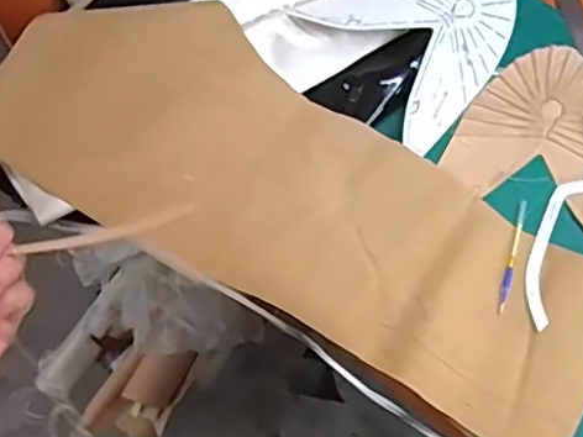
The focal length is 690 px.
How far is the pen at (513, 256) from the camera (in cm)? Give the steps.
Opposite edges: (525, 201), (500, 313)
Real size across the view ≈ 11.6 cm
Apparent size = √((525 − 500)² + (313 − 201)²) = 115 px
Distance from the camera = focal length × real size ÷ apparent size = 690 × 11.6 ÷ 115 = 69.6 cm
